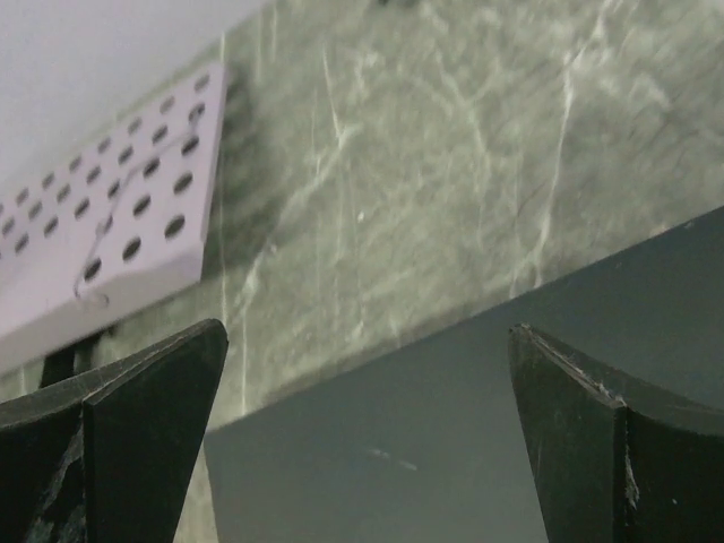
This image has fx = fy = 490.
What is the distance between the camera and the spot at pixel (x=498, y=423)? Tell me briefly. Answer: I'd estimate 9.4 inches.
What is the distance between the camera and the spot at pixel (x=32, y=250)? Tell me briefly. Answer: I'd estimate 18.1 inches.
What is the distance between the camera and the spot at pixel (x=154, y=312)? Tell me briefly. Answer: I'd estimate 16.9 inches.
What is the distance between the camera and the spot at pixel (x=649, y=444)? Tell me briefly. Answer: I'd estimate 2.7 inches.
What is the distance between the camera and the spot at pixel (x=79, y=43)? Tell me briefly. Answer: I'd estimate 18.6 inches.
What is the distance between the camera and the spot at pixel (x=657, y=317)? Tell me briefly. Answer: I'd estimate 8.7 inches.
Determine whether the spot at pixel (x=138, y=118) is positioned at a distance of less than 30 inches from the camera. (Y/N) Answer: Y.
